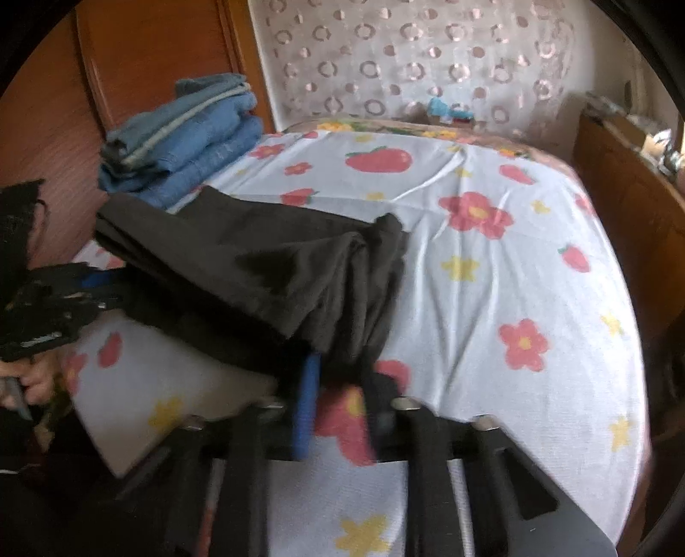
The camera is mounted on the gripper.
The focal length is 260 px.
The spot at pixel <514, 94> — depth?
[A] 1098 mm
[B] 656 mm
[A] 1098 mm
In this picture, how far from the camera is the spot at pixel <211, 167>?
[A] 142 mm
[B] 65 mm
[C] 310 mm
[C] 310 mm
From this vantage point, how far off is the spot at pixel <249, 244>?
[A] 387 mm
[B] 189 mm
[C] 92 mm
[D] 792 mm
[B] 189 mm
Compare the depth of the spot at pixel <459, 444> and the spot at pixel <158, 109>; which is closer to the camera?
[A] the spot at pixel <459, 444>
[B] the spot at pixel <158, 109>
[A] the spot at pixel <459, 444>
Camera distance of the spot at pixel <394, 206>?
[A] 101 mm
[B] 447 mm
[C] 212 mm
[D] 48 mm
[C] 212 mm
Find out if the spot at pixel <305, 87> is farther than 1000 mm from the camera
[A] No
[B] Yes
[B] Yes
